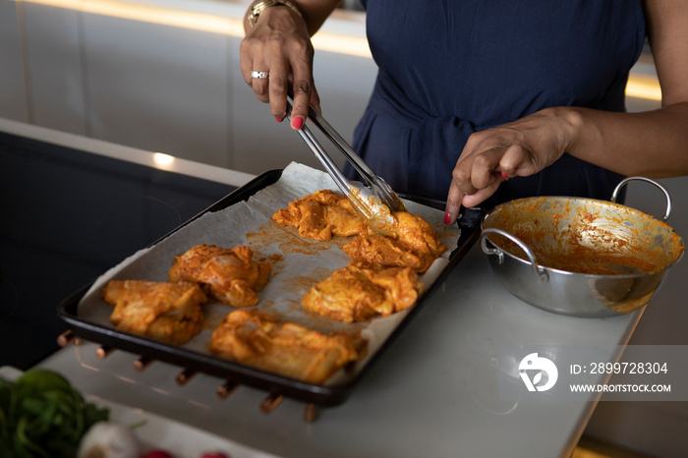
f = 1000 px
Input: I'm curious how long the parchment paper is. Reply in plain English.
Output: 35.9 centimeters, roughly.
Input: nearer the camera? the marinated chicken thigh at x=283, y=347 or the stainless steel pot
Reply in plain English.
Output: The marinated chicken thigh is closer.
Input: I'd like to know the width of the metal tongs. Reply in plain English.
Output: I'd put it at 3.7 centimeters.
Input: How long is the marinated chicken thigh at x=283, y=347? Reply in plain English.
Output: Roughly 12.2 centimeters.
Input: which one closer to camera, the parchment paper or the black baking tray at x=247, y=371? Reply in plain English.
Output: Pretty sure it's the black baking tray.
